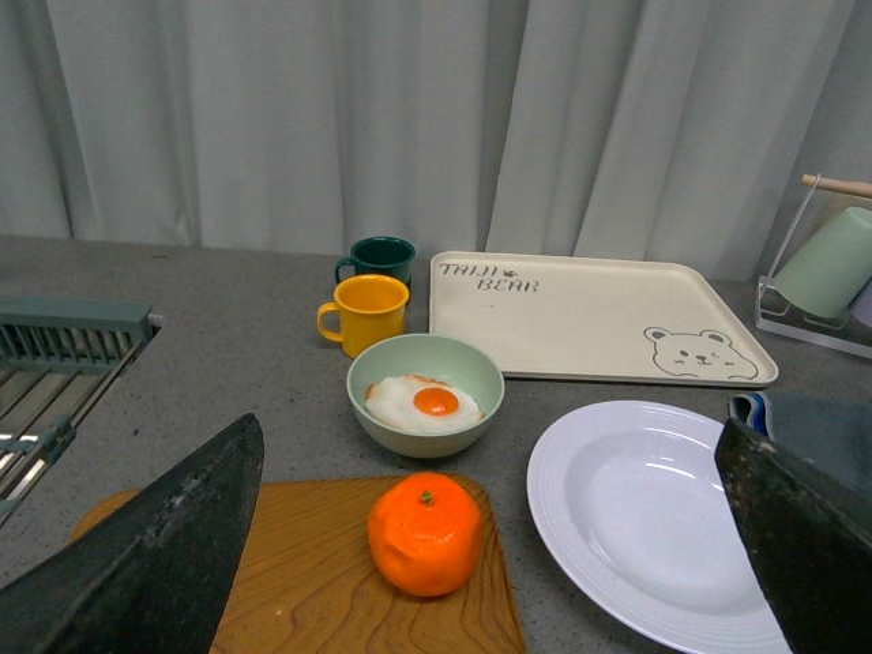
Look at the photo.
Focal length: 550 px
<question>What's the approach-axis offset to the orange from the fingertips?</question>
<answer>Roughly 14.3 cm.</answer>
<question>What movement along the gripper's own three axes takes its tips to the plate at x=624, y=491?</question>
<answer>14.4 cm right / 26.2 cm down / 23.7 cm forward.</answer>
<question>I'm the arm. In my wrist camera, how far is the orange above or below where I'm pointing?</question>
<answer>19.6 cm down.</answer>
<question>Does the orange appear on the left or right relative to the tool tip?</question>
<answer>Left.</answer>
